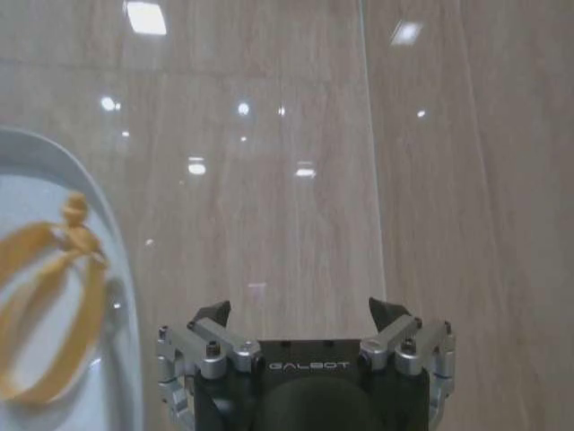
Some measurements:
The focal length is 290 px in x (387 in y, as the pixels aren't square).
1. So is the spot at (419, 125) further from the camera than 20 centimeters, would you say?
yes
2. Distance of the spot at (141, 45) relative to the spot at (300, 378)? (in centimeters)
56.3
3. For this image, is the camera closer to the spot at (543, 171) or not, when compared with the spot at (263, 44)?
yes
